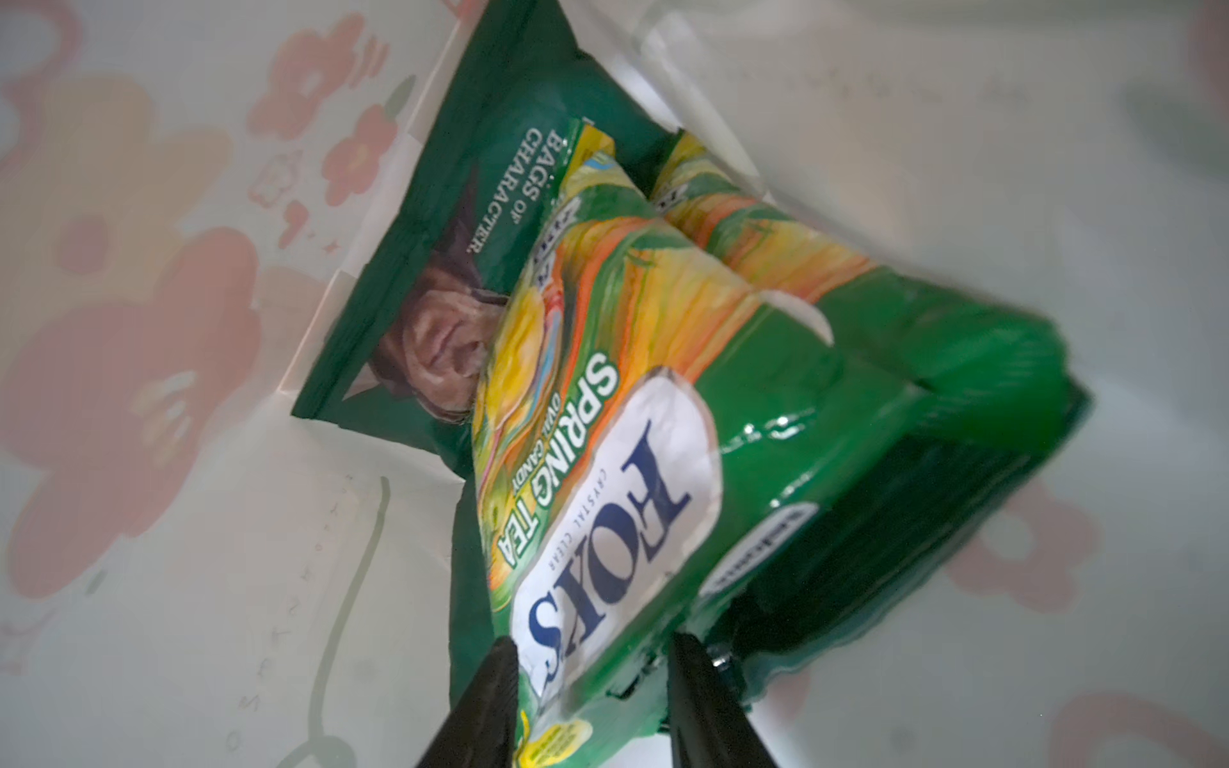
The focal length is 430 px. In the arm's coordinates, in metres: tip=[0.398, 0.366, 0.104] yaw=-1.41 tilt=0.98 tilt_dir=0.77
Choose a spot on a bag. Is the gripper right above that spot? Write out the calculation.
Bag: at (676, 425)
Going straight down, the gripper lands at: (588, 659)
Offset right in the picture: about 0.029 m
Offset up in the picture: about 0.042 m
Picture right, in the arm's axes = (cos(yaw), sin(yaw)) = (cos(-1.41), sin(-1.41)) = (0.160, -0.987)
Picture up, in the arm's axes = (-sin(yaw), cos(yaw)) = (0.987, 0.160)
Move = offset right * picture right + offset up * picture up = 0.029 * (0.160, -0.987) + 0.042 * (0.987, 0.160) = (0.046, -0.022) m
Target = tip + move = (0.398, 0.366) + (0.046, -0.022) = (0.444, 0.344) m
Length of the move = sqrt(0.046^2 + (-0.022)^2) = 0.051 m
Lined up (within 0.02 m)? 0.051 >= 0.02, so no
